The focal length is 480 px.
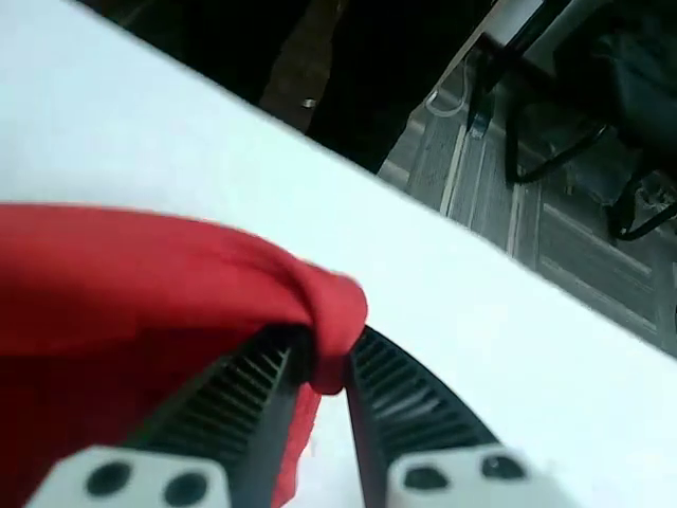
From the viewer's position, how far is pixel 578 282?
4.537 ft

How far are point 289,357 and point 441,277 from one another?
0.457ft

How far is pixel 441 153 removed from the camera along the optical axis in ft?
4.460

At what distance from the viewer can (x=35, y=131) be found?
188 millimetres

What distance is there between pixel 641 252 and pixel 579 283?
39.3 cm

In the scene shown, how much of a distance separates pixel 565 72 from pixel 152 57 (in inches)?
58.56

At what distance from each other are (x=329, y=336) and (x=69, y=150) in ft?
0.456

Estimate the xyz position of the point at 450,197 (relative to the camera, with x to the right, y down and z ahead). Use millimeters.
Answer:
(275, -155, 1295)

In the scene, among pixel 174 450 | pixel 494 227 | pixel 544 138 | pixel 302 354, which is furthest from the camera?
pixel 544 138

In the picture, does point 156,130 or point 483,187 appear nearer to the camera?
point 156,130

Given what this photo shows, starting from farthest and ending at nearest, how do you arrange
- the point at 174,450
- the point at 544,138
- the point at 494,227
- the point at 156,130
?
the point at 544,138 > the point at 494,227 > the point at 156,130 > the point at 174,450

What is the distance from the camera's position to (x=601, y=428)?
0.778 feet

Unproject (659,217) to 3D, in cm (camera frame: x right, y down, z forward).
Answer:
(96.1, -11.4, 148.1)

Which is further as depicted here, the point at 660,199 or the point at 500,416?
the point at 660,199

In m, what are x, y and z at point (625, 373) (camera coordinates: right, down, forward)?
(0.151, 0.065, 0.262)

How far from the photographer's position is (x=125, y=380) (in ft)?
0.477

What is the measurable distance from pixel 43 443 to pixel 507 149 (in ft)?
5.113

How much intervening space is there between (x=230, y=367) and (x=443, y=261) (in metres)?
0.158

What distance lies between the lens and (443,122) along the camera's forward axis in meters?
1.432

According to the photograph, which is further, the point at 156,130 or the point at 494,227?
the point at 494,227

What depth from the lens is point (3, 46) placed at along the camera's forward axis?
0.659 feet

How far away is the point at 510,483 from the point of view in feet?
0.237

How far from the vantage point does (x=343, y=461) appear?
0.177 metres
